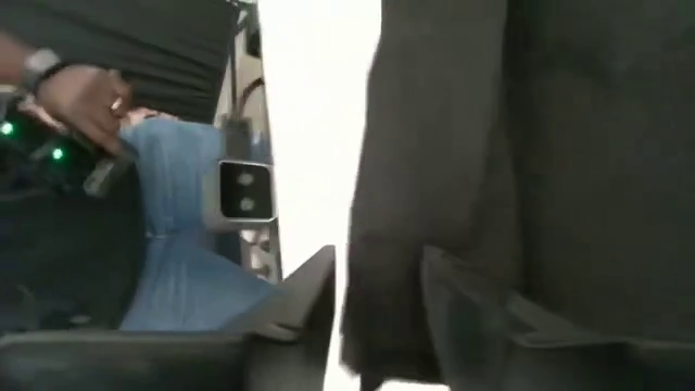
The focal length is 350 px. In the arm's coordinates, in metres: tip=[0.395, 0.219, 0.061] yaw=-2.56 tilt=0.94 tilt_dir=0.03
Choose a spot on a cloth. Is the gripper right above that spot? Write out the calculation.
Cloth: at (386, 273)
Going straight down, the gripper lands at: (391, 256)
Gap right in the picture ≈ -0.002 m
Gap up in the picture ≈ -0.006 m
Picture right, in the arm's axes = (cos(yaw), sin(yaw)) = (cos(-2.56), sin(-2.56)) = (-0.836, -0.549)
Picture up, in the arm's axes = (-sin(yaw), cos(yaw)) = (0.549, -0.836)
Move = gap right * picture right + gap up * picture up = -0.002 * (-0.836, -0.549) + (-0.006) * (0.549, -0.836) = (-0.002, 0.006) m
Target = tip + move = (0.395, 0.219) + (-0.002, 0.006) = (0.393, 0.225) m
Distance to move = sqrt((-0.002)^2 + 0.006^2) = 0.006 m
Lined up (within 0.02 m)? 0.006 < 0.02, so yes
